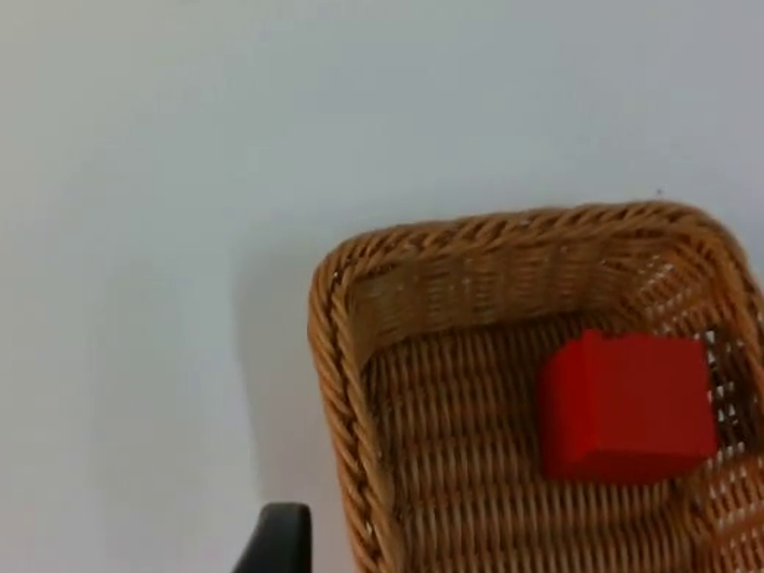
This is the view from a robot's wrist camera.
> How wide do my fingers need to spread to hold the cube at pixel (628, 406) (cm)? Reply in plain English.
A grasp on the cube at pixel (628, 406) requires a jaw opening of about 6.8 cm.
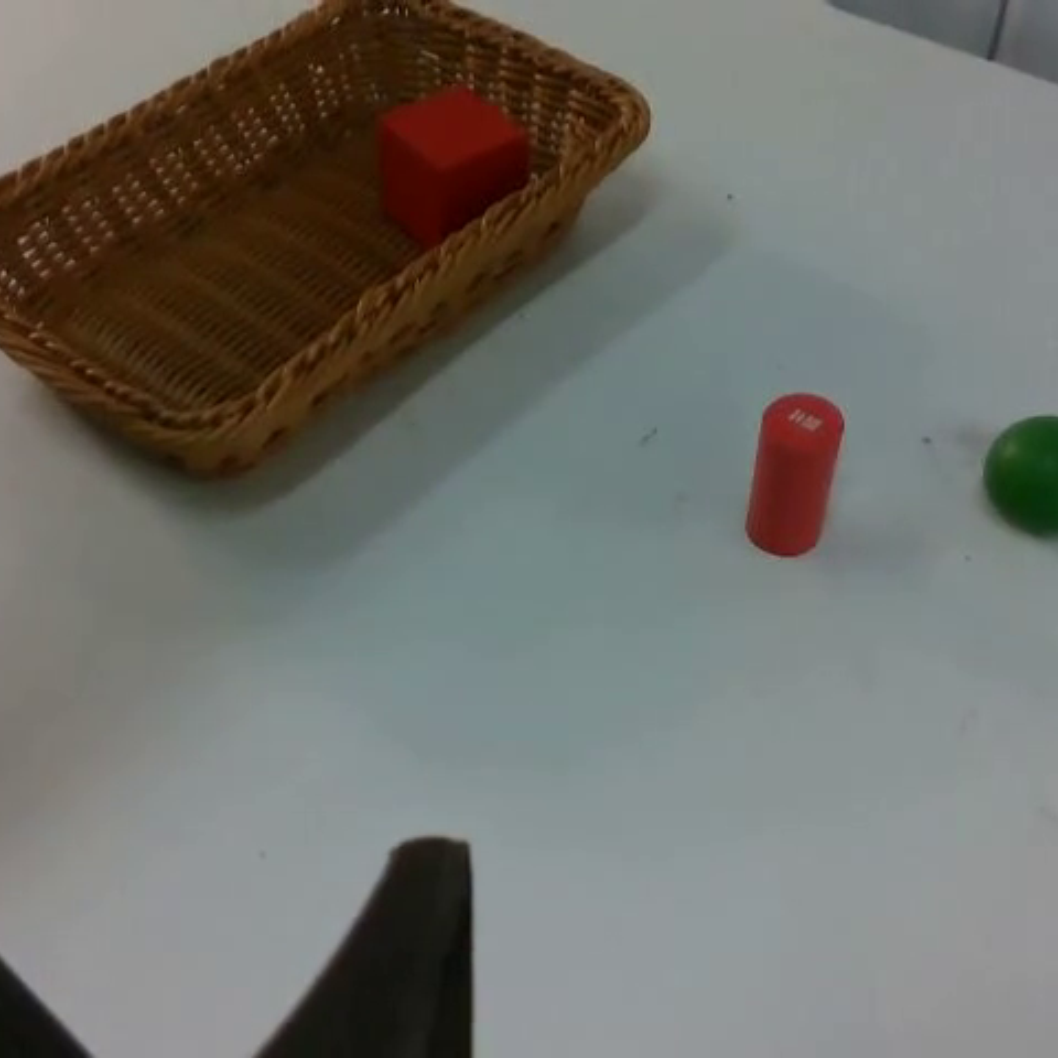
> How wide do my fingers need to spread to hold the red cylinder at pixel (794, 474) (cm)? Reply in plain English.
A grasp on the red cylinder at pixel (794, 474) requires a jaw opening of about 2.9 cm.
